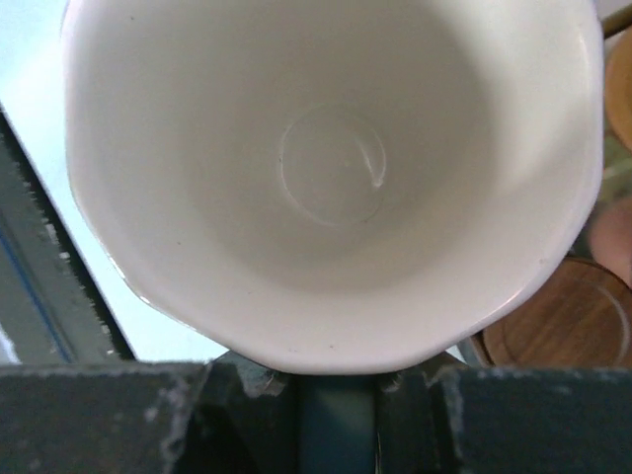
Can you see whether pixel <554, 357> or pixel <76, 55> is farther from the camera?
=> Pixel <554, 357>
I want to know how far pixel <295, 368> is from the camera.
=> ~68 millimetres
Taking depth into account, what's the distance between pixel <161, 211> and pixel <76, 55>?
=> ~29 millimetres
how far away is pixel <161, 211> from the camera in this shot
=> ~83 millimetres
